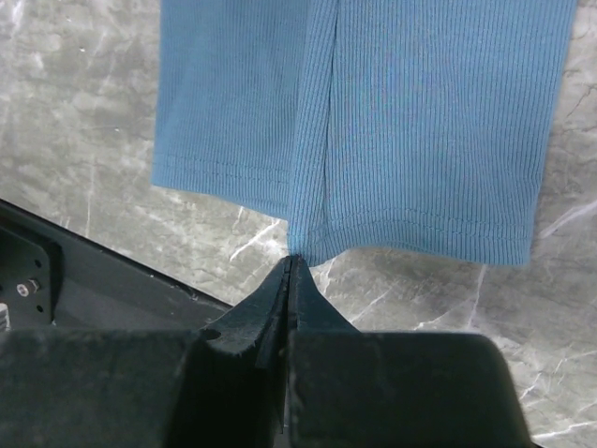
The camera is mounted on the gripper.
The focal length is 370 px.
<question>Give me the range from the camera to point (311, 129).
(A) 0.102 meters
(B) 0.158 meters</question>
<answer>B</answer>
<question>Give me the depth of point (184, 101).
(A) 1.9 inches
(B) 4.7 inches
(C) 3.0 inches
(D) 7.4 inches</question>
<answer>D</answer>
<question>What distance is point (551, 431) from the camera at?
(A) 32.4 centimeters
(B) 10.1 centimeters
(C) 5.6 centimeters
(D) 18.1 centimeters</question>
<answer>D</answer>
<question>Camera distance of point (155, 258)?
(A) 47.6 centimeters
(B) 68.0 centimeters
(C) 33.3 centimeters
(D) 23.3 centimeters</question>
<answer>D</answer>
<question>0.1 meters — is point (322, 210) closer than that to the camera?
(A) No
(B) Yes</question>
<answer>A</answer>
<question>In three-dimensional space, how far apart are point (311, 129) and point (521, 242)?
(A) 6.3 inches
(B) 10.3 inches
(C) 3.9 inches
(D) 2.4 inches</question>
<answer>C</answer>
